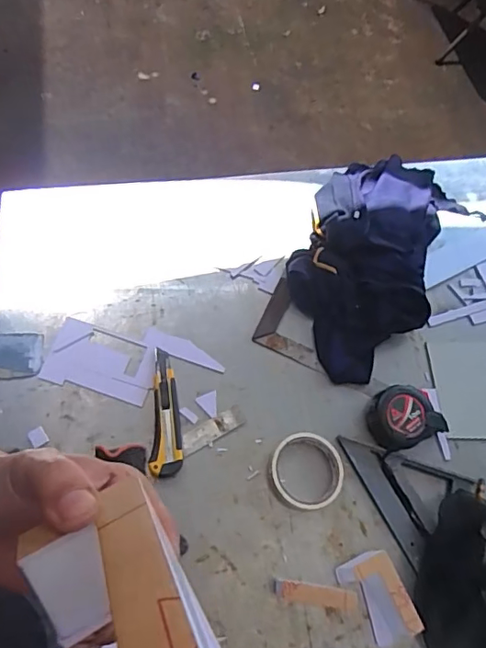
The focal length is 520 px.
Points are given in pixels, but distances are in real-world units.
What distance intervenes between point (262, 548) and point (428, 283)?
460 millimetres

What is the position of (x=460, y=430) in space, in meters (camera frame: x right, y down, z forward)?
(0.295, 0.143, 0.745)

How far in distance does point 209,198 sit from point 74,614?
0.756 m

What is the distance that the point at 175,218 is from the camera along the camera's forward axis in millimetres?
911

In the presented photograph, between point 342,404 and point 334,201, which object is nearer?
point 342,404

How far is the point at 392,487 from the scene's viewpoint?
696mm

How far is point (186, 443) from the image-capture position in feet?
2.246

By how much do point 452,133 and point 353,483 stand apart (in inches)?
70.29

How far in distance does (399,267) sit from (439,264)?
12.3 centimetres

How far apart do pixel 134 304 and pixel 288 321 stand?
230 mm

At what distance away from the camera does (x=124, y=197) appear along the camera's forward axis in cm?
87.0

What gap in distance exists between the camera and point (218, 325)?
763 millimetres

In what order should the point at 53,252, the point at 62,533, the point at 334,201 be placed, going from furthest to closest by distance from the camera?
the point at 53,252, the point at 334,201, the point at 62,533

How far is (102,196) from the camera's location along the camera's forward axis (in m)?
0.864

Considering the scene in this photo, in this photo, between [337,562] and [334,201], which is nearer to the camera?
[337,562]

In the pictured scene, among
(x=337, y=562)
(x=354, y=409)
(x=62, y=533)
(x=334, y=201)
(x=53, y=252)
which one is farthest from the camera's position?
(x=53, y=252)

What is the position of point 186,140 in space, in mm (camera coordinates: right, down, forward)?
(-211, -689, 1874)

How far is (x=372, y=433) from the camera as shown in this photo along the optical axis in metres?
0.706

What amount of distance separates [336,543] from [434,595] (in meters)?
0.116

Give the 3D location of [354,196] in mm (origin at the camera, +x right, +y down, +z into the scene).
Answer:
(176, -206, 828)

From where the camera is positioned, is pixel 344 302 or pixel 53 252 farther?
pixel 53 252

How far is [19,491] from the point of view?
0.246 m

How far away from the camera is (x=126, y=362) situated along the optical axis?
71.7cm
